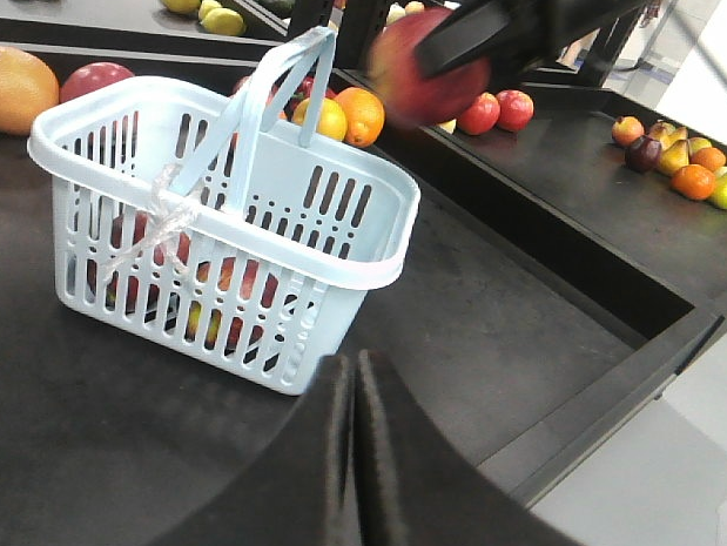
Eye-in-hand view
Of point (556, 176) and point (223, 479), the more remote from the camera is point (556, 176).
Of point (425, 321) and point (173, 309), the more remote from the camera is point (425, 321).
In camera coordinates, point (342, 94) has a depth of 914 mm.
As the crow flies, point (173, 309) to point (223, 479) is 136 mm.
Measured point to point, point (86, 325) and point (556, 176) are 998 mm apart.
